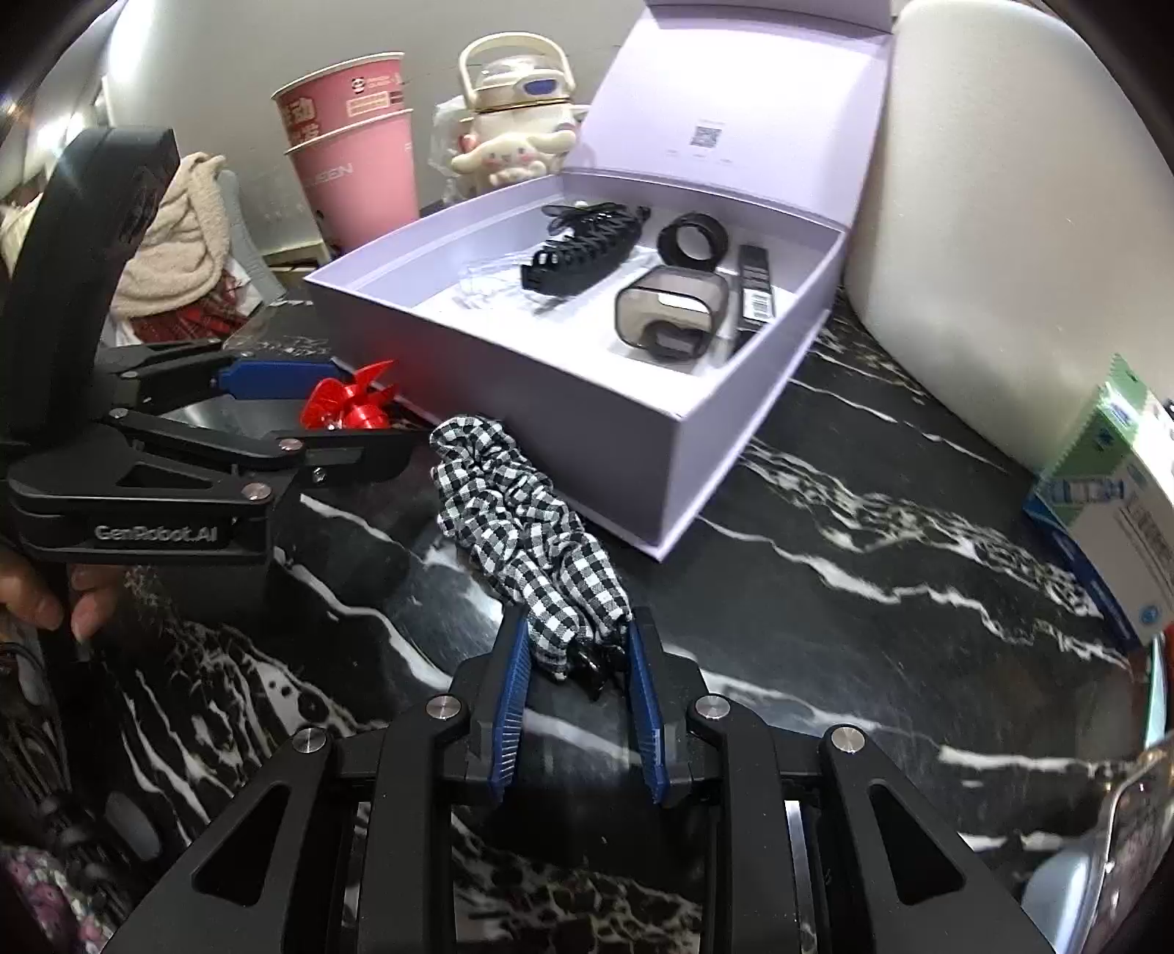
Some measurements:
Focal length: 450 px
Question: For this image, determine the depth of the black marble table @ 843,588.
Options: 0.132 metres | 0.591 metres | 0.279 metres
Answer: 0.132 metres

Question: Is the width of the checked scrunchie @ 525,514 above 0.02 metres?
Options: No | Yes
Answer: Yes

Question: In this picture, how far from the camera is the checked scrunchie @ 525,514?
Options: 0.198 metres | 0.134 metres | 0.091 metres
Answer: 0.134 metres

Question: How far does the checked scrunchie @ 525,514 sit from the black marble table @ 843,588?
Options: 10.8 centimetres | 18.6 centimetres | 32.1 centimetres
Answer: 10.8 centimetres

